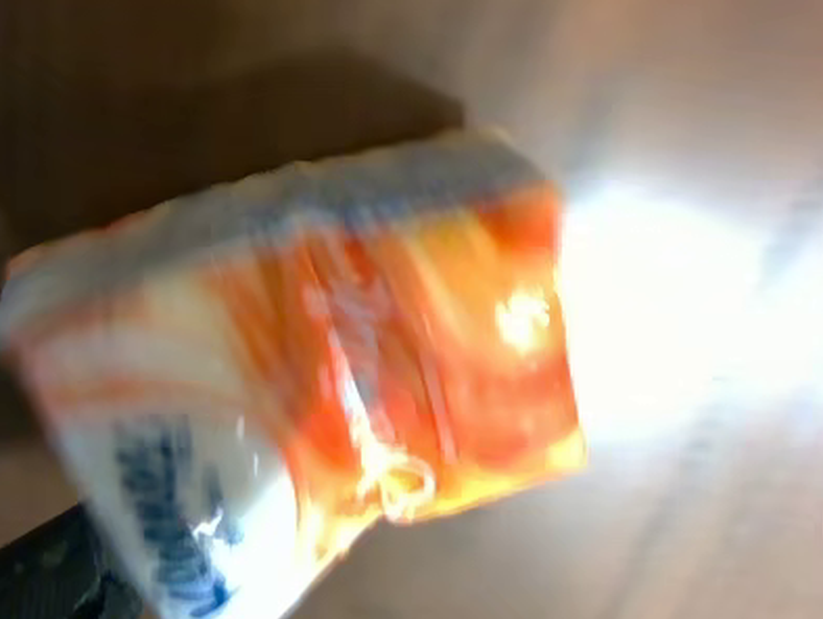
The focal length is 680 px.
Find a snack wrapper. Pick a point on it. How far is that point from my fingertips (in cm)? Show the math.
Where the fingertips would meet: at (471, 535), depth ≈ 9.5 cm
Snack wrapper: at (280, 348), depth ≈ 7.6 cm
Forward = object depth − fingertip depth = 7.6 − 9.5 = -1.9 cm
Right of the fingertips ≈ -2.1 cm
Down from the fingertips ≈ -2.8 cm
Distance = √(forward² + right² + down²) = √((-1.9)² + (-2.1)² + (-2.8)²) = 4.0 cm
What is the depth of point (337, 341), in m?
0.080
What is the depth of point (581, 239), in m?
0.127
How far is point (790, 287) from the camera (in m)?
0.150
